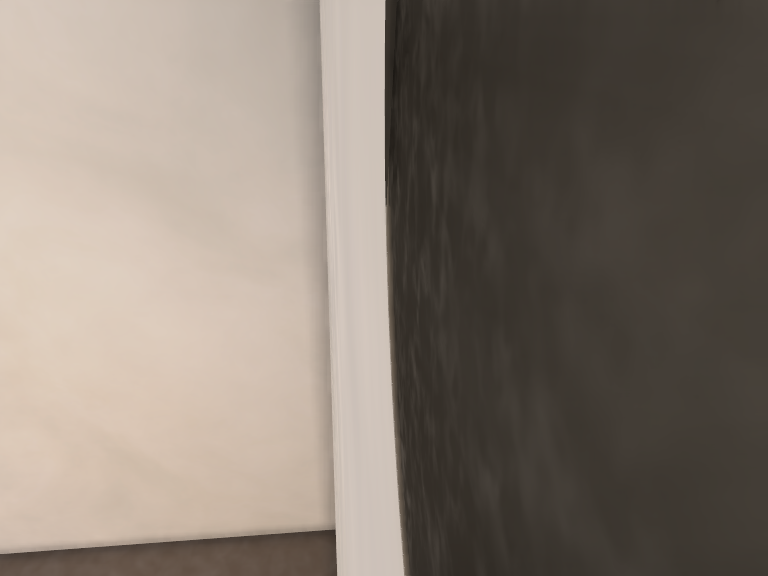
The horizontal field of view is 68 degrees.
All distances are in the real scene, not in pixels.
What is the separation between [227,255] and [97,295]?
0.218m

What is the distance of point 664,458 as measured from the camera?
177 millimetres

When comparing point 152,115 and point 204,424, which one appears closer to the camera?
point 152,115

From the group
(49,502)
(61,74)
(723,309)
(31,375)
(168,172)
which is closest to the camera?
(723,309)

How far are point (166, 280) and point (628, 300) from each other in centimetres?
80.0

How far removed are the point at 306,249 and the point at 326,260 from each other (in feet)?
0.121

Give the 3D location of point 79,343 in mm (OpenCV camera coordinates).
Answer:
(-502, 92, 946)

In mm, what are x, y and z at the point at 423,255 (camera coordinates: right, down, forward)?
(42, -34, 603)

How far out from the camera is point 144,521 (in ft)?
4.364

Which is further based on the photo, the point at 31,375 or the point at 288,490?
the point at 288,490

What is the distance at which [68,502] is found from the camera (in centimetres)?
124.9

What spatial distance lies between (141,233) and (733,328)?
0.806 meters

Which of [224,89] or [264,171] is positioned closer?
[224,89]

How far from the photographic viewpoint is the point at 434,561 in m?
0.597

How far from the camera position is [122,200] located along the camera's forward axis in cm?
78.1

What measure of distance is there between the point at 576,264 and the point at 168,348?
0.869 meters

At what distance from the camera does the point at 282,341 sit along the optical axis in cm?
98.8

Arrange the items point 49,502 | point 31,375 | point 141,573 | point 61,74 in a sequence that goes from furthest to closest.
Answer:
1. point 141,573
2. point 49,502
3. point 31,375
4. point 61,74

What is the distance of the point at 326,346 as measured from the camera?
1.007 m

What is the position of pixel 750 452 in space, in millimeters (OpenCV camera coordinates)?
(90, 40, 141)

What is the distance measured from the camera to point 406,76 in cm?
68.1

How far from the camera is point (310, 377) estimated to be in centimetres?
105.7

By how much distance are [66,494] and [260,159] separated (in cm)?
92.7
